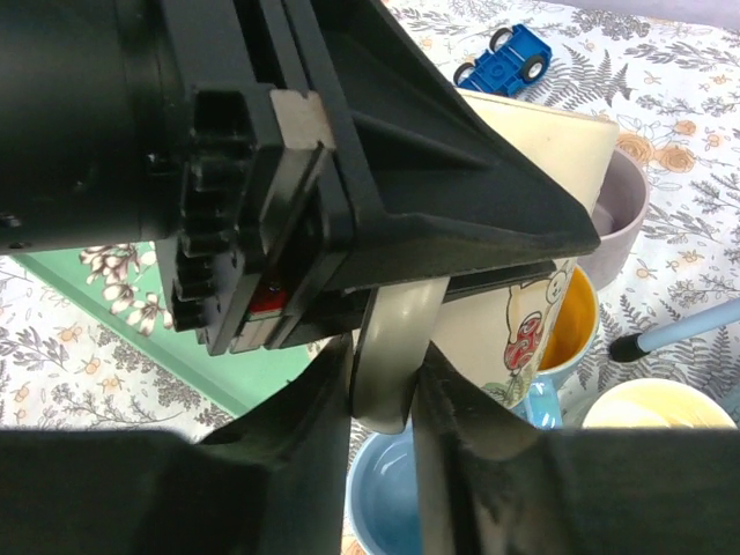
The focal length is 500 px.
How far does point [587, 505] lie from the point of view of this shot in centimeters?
I'd estimate 3.0 cm.
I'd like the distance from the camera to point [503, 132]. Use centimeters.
Approximately 13.8 cm.
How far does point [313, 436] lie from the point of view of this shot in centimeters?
I'd say 7.7 cm.
